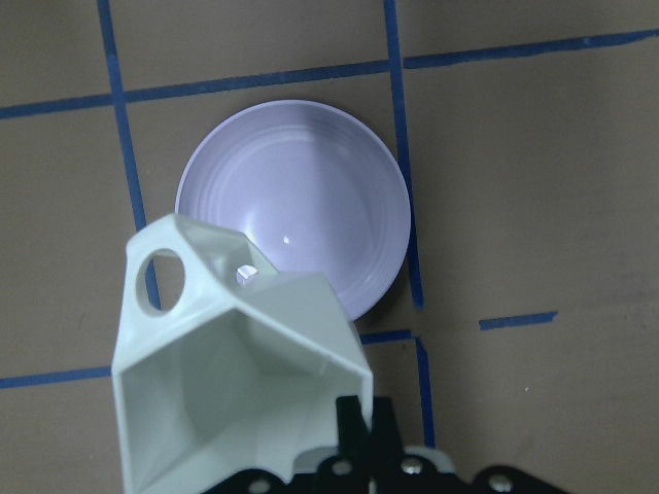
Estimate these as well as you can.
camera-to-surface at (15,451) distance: 45.4 cm.
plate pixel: (308,195)
